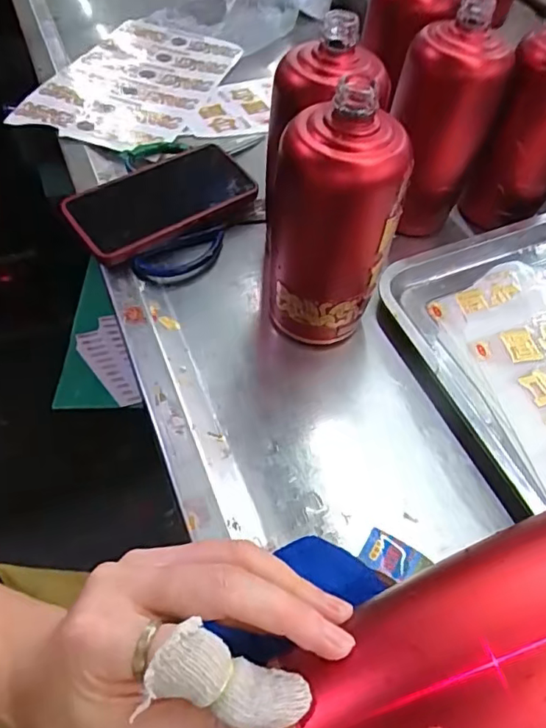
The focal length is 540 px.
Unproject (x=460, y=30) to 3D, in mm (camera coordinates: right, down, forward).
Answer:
(146, -259, 422)

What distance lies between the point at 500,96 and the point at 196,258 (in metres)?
0.286

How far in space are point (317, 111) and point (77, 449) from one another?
43.07 inches

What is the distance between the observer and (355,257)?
0.362m

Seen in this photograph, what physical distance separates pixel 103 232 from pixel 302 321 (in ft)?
0.855

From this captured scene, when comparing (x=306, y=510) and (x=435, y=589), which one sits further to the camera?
(x=306, y=510)

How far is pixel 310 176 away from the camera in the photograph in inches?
12.98

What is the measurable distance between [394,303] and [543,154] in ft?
0.677

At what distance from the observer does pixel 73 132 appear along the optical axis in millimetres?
589

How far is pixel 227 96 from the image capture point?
0.686 metres

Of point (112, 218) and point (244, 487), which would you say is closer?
point (244, 487)

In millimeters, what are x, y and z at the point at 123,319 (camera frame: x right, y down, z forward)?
(-122, -36, 442)

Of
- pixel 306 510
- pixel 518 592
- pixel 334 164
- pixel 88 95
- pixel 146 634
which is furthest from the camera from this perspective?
pixel 88 95

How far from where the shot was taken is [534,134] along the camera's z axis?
0.478m

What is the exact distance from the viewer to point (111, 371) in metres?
0.721

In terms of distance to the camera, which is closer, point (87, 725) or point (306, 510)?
point (87, 725)

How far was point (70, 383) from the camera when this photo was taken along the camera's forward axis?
706 mm

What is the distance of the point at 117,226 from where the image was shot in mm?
554

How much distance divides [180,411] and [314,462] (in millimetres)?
102

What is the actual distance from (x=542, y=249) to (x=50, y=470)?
111.8 cm

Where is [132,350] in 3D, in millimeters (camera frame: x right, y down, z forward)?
(-111, -11, 430)

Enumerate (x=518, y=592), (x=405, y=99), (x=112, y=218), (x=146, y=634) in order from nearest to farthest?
(x=146, y=634) < (x=518, y=592) < (x=405, y=99) < (x=112, y=218)

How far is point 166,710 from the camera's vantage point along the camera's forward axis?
0.690ft
